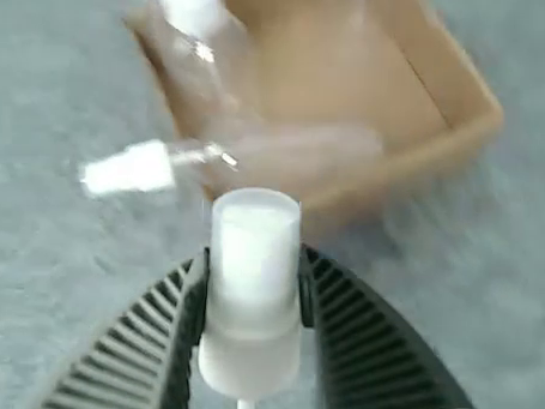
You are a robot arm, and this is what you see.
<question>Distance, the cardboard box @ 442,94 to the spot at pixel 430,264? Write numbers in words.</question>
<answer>Nine centimetres</answer>
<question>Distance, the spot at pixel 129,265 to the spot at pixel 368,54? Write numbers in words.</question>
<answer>Seventeen centimetres</answer>
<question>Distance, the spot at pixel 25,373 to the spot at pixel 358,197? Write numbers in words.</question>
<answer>Eighteen centimetres</answer>
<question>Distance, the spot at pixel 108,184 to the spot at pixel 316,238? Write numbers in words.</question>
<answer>Eleven centimetres</answer>
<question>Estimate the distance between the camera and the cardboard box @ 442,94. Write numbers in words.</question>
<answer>Twenty-eight centimetres</answer>
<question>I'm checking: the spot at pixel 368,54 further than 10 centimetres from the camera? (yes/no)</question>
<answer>Yes</answer>
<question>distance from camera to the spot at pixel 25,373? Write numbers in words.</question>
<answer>Twenty-six centimetres</answer>
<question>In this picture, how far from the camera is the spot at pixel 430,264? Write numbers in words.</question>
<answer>Twenty-seven centimetres</answer>
